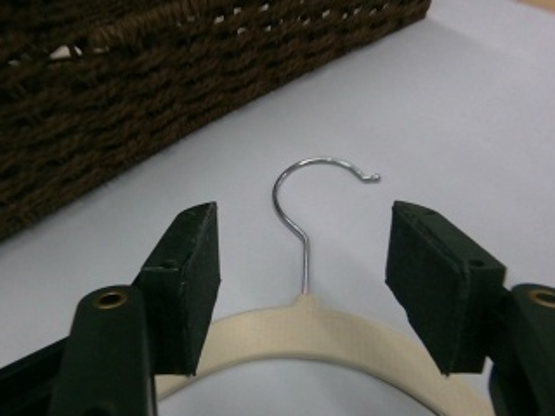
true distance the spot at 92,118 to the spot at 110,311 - 0.126 meters.
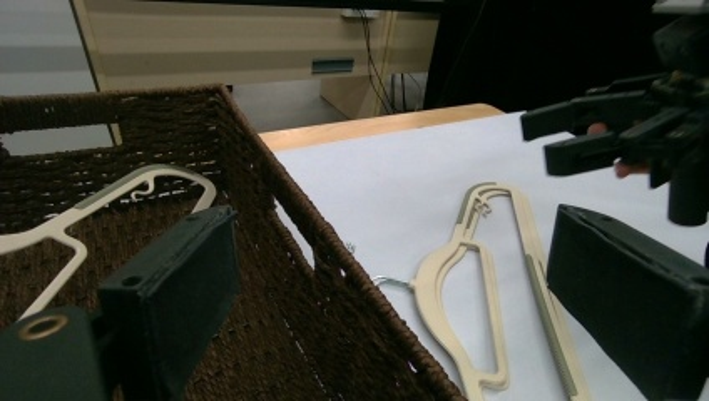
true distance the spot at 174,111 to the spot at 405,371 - 0.305 meters.
